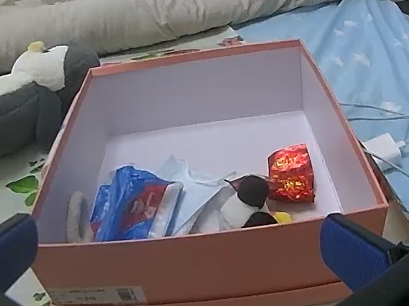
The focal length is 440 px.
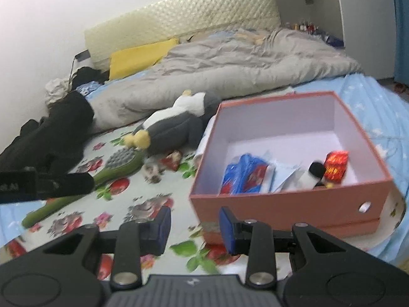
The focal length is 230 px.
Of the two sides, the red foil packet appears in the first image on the right.
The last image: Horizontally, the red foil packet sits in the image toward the right.
